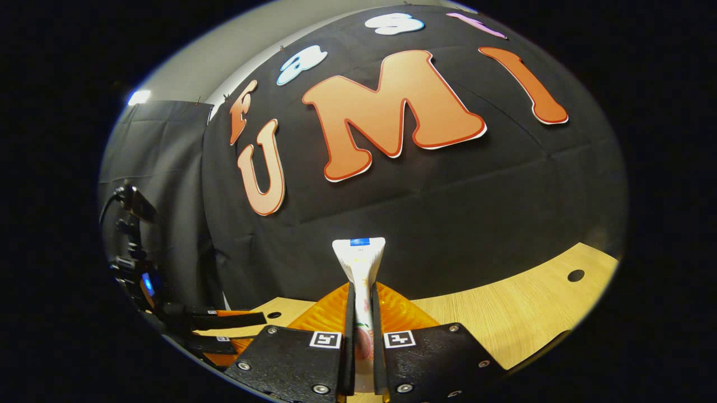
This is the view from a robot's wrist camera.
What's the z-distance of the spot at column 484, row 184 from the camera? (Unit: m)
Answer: 0.253
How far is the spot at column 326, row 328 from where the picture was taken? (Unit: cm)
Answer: 7.3
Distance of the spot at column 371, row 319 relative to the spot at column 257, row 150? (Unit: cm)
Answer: 59.8
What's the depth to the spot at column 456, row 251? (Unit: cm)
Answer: 29.5
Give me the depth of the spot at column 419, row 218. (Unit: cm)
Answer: 31.4
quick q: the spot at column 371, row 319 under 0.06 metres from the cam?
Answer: No.
